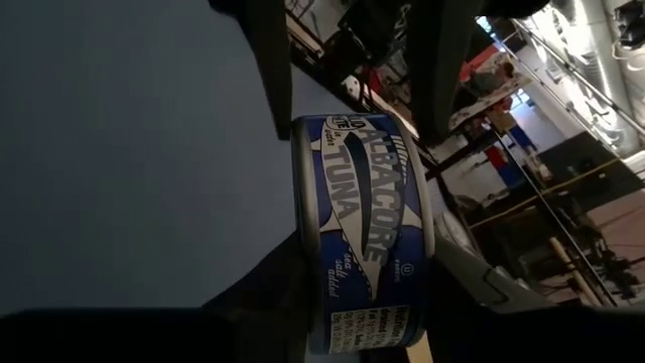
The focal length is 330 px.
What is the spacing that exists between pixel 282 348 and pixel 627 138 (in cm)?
601.8

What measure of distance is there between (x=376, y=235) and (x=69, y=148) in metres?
0.20

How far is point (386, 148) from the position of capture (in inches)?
3.26

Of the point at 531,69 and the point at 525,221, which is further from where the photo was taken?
the point at 531,69

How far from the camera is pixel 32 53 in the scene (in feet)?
0.67

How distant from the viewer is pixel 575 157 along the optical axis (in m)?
2.84

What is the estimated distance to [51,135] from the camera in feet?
0.61

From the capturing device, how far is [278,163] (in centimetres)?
33.6

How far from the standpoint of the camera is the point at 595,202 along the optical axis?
2.58 meters

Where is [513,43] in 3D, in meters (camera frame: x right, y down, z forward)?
(2.842, -2.112, 4.898)

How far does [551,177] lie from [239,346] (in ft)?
11.24

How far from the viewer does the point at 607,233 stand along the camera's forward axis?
2548 mm

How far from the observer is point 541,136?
14.640ft

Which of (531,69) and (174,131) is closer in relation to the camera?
(174,131)

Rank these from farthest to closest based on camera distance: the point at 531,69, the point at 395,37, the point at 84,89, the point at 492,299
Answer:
the point at 531,69
the point at 395,37
the point at 84,89
the point at 492,299

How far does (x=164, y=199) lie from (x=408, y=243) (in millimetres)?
189

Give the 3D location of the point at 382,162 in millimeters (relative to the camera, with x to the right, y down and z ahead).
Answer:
(14, -5, 81)

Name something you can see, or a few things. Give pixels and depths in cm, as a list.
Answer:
- blue label [368, 227]: 7.6 cm
